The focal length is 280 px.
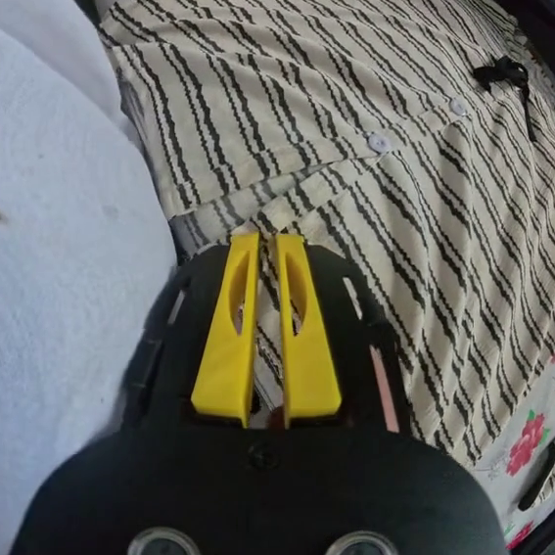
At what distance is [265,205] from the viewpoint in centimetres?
25.6

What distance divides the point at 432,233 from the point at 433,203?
0.038 meters

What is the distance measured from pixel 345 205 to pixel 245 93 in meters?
0.160

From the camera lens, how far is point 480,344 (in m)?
0.294

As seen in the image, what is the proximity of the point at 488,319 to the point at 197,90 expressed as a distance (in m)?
0.446

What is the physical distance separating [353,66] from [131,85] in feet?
0.885

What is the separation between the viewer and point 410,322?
263mm

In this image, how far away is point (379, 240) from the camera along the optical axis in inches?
10.62

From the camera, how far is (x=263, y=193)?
0.256 m

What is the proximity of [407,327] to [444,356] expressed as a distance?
64 millimetres

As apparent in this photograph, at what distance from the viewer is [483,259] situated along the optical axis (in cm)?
30.3

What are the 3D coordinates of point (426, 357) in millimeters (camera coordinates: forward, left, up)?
(275, -162, -90)

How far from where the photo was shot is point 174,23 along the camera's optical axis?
23.6 centimetres

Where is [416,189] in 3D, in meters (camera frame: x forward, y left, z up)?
(0.287, -0.162, 0.097)

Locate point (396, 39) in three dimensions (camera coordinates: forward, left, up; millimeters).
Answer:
(288, -187, 338)

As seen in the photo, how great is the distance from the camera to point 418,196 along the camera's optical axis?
285mm

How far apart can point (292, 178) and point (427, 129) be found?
7.89 inches

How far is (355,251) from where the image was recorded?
265 mm
